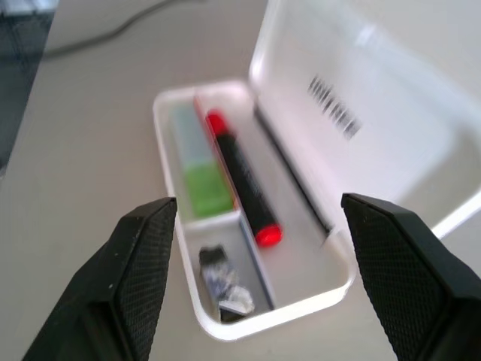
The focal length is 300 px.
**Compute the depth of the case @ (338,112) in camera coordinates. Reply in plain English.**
Depth: 0.17 m.

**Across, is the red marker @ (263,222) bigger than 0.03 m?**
Nope.

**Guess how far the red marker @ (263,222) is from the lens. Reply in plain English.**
The camera is 0.17 m from the red marker @ (263,222).

